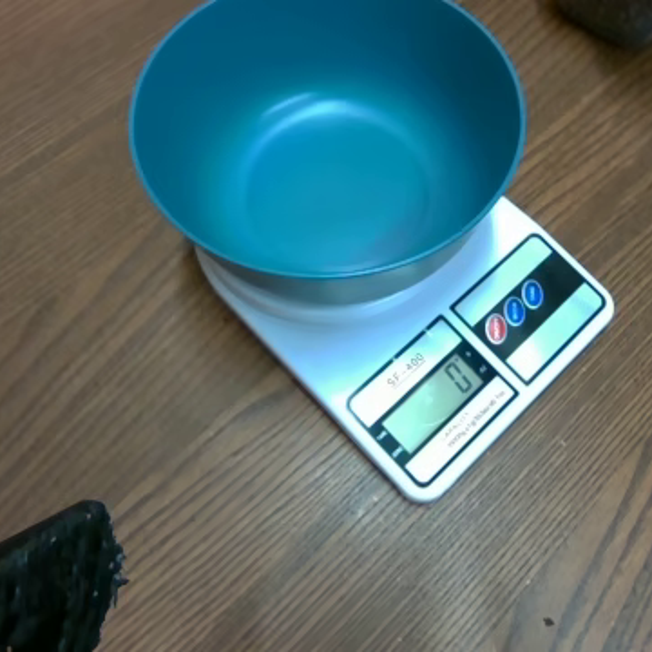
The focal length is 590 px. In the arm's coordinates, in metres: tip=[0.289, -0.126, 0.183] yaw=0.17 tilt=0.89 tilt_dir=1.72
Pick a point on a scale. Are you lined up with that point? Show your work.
Scale: pixel (522, 310)
Where the gripper would land if lowered straight down: (392, 575)
Offset right in the picture: about 0.065 m
Offset up in the picture: about 0.127 m
Picture right, in the arm's axes = (cos(yaw), sin(yaw)) = (cos(0.17), sin(0.17)) = (0.986, 0.169)
Picture up, in the arm's axes = (-sin(yaw), cos(yaw)) = (-0.169, 0.986)
Move = offset right * picture right + offset up * picture up = 0.065 * (0.986, 0.169) + 0.127 * (-0.169, 0.986) = (0.043, 0.136) m
Target = tip + move = (0.289, -0.126) + (0.043, 0.136) = (0.332, 0.010) m
Length of the move = sqrt(0.043^2 + 0.136^2) = 0.143 m
Lined up (within 0.02 m)? 0.143 >= 0.02, so no
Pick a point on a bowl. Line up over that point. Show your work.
Bowl: pixel (323, 154)
Where the gripper would land if lowered straight down: (392, 575)
Offset right in the picture: about -0.042 m
Offset up in the picture: about 0.209 m
Picture right, in the arm's axes = (cos(yaw), sin(yaw)) = (cos(0.17), sin(0.17)) = (0.986, 0.169)
Picture up, in the arm's axes = (-sin(yaw), cos(yaw)) = (-0.169, 0.986)
Move = offset right * picture right + offset up * picture up = -0.042 * (0.986, 0.169) + 0.209 * (-0.169, 0.986) = (-0.077, 0.199) m
Target = tip + move = (0.289, -0.126) + (-0.077, 0.199) = (0.212, 0.073) m
Length of the move = sqrt((-0.077)^2 + 0.199^2) = 0.213 m
Lined up before moving (within 0.02 m)? 0.213 >= 0.02, so no
